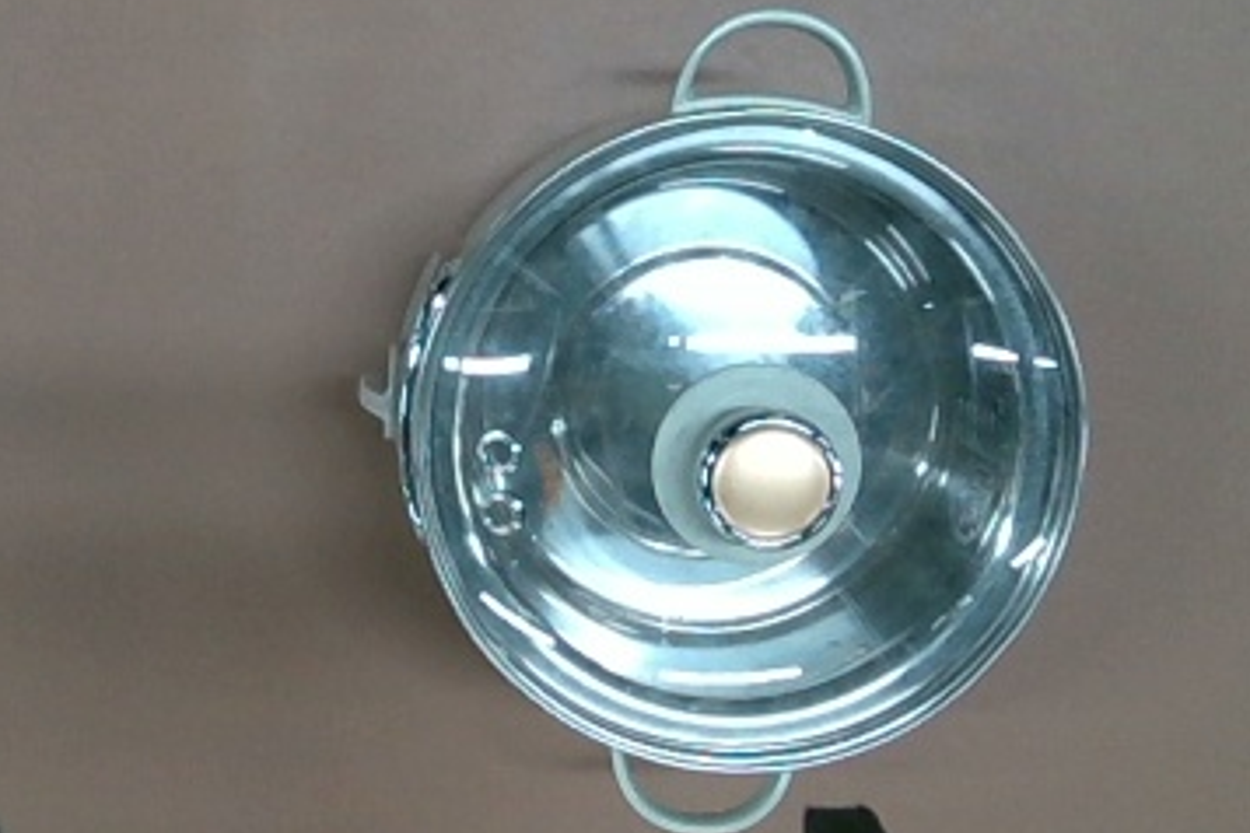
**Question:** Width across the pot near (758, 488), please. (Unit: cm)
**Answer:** 23.9 cm

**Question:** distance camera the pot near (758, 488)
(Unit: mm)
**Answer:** 429 mm

